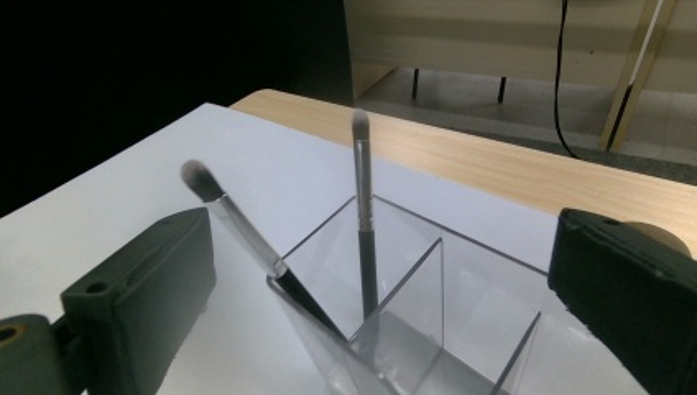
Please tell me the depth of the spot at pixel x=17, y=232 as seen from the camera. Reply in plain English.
From where the picture was taken, the spot at pixel x=17, y=232 is about 369 mm away.
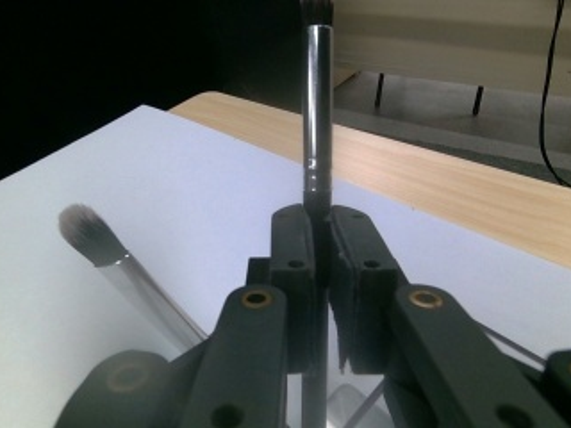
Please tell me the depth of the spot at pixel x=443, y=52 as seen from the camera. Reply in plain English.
From where the picture was taken, the spot at pixel x=443, y=52 is about 1278 mm away.
